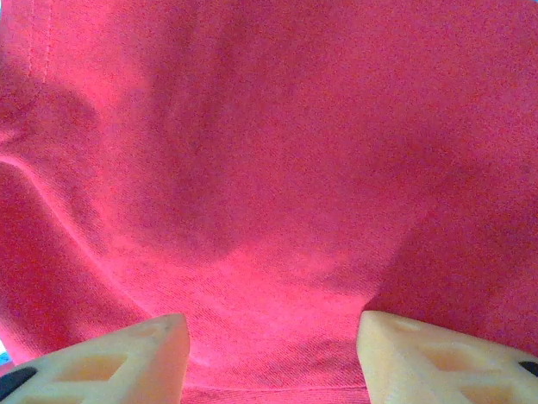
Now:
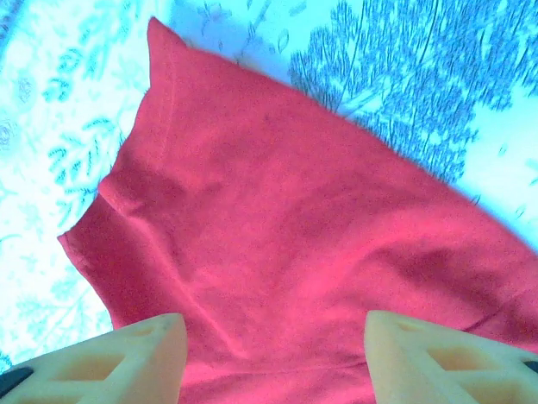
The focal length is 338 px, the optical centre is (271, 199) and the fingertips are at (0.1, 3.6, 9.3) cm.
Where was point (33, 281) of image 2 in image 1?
out of view
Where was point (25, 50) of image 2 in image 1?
out of view
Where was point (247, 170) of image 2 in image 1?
[185, 67]
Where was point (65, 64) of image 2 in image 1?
out of view
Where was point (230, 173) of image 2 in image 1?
[157, 72]
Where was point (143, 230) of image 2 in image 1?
[28, 177]
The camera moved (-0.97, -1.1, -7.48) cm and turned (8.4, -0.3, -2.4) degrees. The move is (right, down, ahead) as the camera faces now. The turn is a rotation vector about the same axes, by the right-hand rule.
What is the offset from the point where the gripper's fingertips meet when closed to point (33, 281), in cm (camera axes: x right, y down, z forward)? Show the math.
In image 1: out of view, so can't triangulate
Depth ≈ 25.7 cm
Right of the camera ≈ -18.4 cm
Down from the camera ≈ 6.4 cm
Offset = (right, down, depth) − fingertips = (-18.4, 6.4, 25.7) − (0.1, 3.6, 9.3) = (-18.5, 2.8, 16.4) cm
Between the fingers? no
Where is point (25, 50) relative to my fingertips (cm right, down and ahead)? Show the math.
In image 1: out of view, so can't triangulate
Depth ≈ 23.7 cm
Right of the camera ≈ -17.5 cm
Down from the camera ≈ -10.6 cm
Offset = (right, down, depth) − fingertips = (-17.5, -10.6, 23.7) − (0.1, 3.6, 9.3) = (-17.6, -14.2, 14.4) cm
Between the fingers? no
